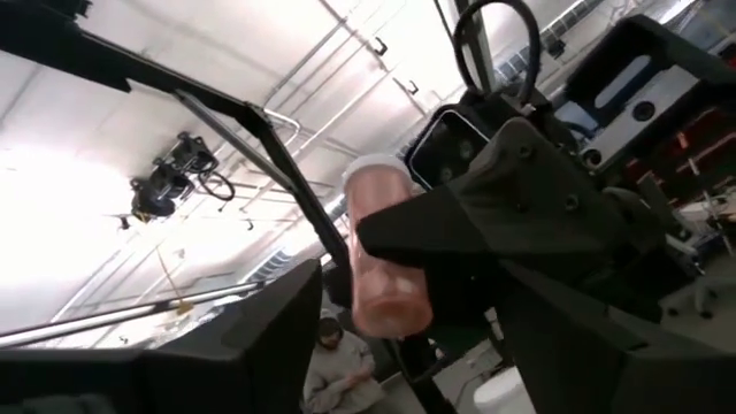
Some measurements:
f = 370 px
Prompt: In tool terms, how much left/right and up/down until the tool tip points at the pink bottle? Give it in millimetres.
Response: 4 millimeters left and 9 millimeters down

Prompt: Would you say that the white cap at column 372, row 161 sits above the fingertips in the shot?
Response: yes

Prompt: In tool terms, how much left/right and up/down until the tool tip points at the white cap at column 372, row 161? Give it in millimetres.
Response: 10 millimeters left and 24 millimeters up

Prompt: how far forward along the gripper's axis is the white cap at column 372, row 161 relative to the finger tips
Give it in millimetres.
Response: approximately 37 millimeters

